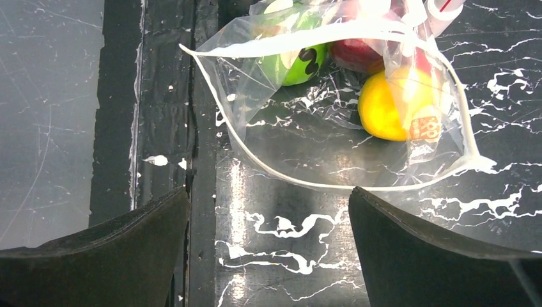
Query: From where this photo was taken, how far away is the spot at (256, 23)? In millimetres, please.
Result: 165 millimetres
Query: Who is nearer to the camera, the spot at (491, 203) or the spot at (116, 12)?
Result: The spot at (491, 203)
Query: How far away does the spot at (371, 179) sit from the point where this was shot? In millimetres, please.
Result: 305 millimetres
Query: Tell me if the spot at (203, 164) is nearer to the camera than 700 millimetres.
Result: Yes
